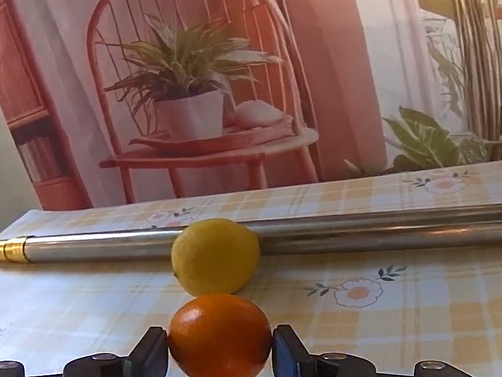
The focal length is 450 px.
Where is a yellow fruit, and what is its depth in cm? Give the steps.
Location: (215, 254)
Opposite edges: (171, 260), (259, 253)
Size in the image = sqrt((259 - 171)^2 + (260 - 253)^2) = 88 px
True size: about 6.0 cm
Distance from the camera = focal length * true size / size in the image = 450 * 6.0 / 88 = 30.7 cm
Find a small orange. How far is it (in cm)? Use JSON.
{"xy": [218, 338], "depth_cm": 13.5}
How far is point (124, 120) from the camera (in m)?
0.86
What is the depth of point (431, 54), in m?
0.57
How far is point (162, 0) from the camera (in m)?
0.69
